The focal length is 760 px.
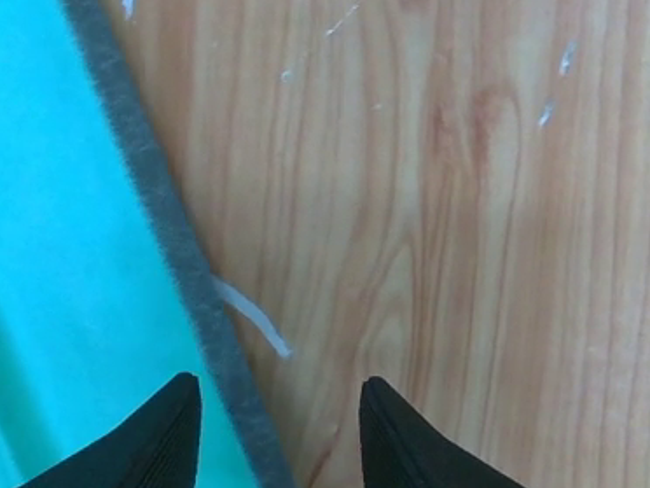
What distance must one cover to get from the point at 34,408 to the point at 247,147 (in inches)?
3.38

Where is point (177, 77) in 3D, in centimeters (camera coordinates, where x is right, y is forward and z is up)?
(-3.3, 17.0, 3.7)

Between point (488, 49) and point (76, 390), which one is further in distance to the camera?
point (76, 390)

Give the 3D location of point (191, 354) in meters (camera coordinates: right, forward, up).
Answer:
(-0.031, 0.173, -0.026)

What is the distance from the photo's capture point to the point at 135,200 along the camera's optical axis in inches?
6.68

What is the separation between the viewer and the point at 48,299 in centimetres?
17.9

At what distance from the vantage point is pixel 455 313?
0.162m

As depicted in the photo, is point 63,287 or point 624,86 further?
point 63,287

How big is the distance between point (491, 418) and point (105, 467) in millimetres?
96

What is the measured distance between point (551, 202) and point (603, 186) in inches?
0.40

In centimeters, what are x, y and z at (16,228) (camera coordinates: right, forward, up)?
(-7.4, 17.8, 0.4)

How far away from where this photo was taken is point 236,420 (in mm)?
165

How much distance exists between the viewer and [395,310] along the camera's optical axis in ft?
0.542

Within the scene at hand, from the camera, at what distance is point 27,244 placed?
0.584 feet

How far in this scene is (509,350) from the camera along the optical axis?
0.161 meters

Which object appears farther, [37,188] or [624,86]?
[37,188]

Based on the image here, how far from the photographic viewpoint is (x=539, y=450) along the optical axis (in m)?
0.162

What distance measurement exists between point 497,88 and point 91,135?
0.290 feet

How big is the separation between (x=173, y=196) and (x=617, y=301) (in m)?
0.096

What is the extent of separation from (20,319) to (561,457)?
0.131 meters

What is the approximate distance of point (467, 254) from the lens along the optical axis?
160 millimetres
